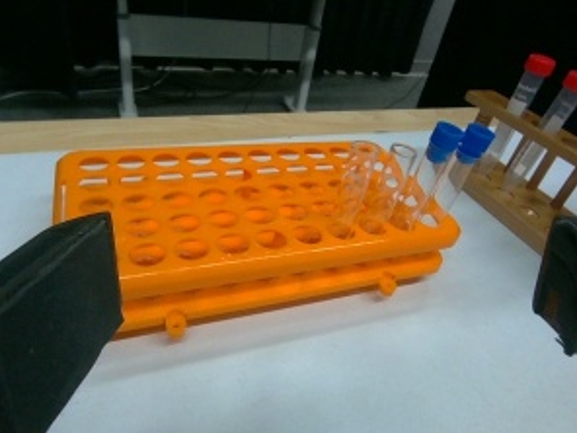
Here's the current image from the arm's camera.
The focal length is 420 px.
Estimate how far from the lens pixel (353, 32) is. Answer: Approx. 91.6 inches
Estimate how far from the lens pixel (501, 194) is. Answer: Approx. 15.6 inches
Estimate how far from the lens pixel (363, 240) is. Answer: Approx. 9.9 inches
Estimate how far from the lens pixel (406, 39) is. Answer: Approx. 98.4 inches
